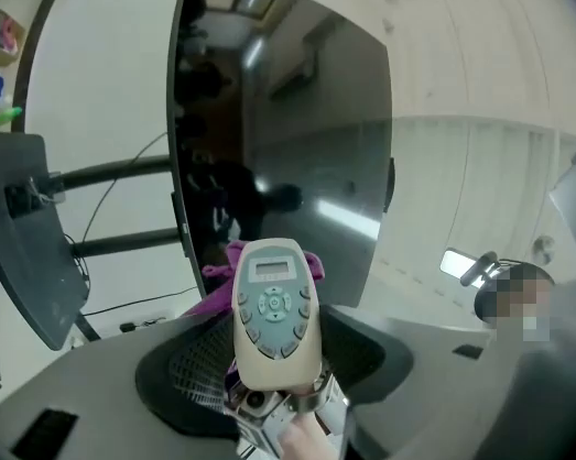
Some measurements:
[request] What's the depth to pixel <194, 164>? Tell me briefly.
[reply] In camera coordinates, pixel <194, 164> has a depth of 0.27 m.
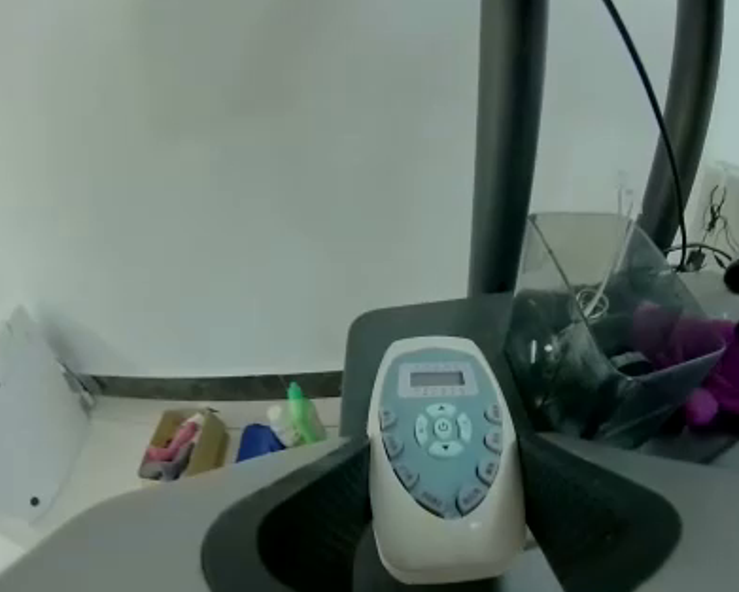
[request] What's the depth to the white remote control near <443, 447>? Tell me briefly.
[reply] In camera coordinates, the white remote control near <443, 447> has a depth of 0.08 m.
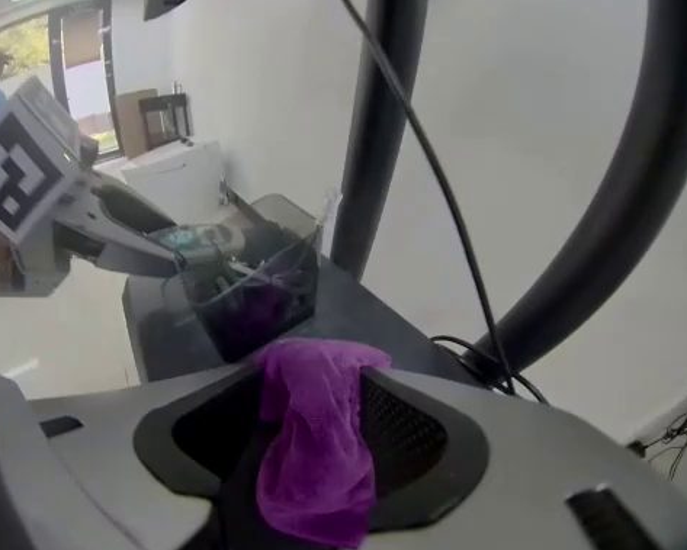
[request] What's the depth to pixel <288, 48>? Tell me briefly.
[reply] In camera coordinates, pixel <288, 48> has a depth of 0.58 m.
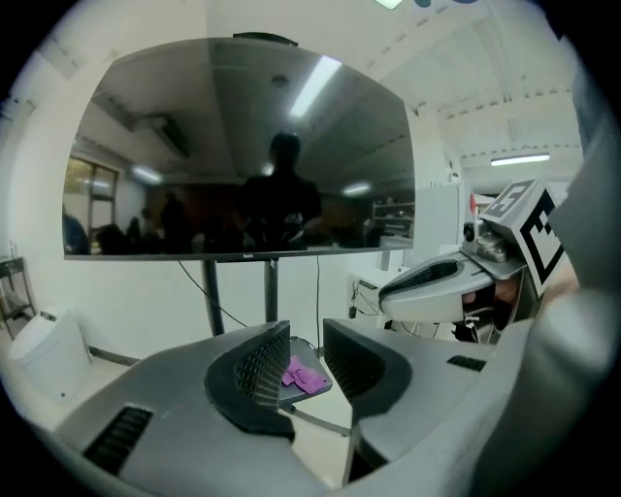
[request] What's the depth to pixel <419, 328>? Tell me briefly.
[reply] In camera coordinates, pixel <419, 328> has a depth of 1.04 m.
